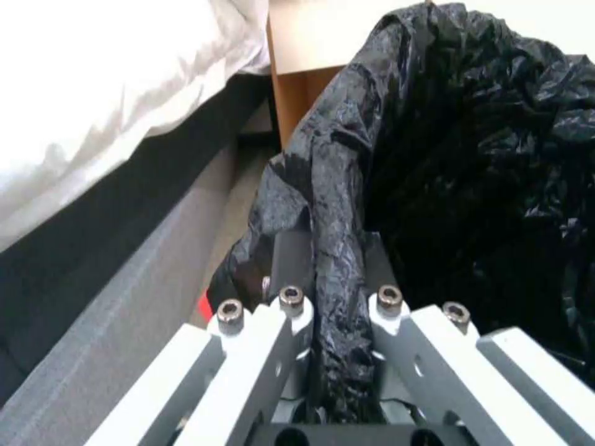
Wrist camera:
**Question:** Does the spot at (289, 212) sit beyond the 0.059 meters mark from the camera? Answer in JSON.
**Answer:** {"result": true}

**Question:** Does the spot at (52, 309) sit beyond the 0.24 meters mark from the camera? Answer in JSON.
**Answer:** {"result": true}

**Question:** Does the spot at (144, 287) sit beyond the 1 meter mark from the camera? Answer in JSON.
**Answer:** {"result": false}

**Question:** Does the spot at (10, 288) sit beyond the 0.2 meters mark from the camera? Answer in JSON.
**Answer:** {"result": true}

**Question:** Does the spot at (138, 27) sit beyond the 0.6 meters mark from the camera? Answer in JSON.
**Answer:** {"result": false}

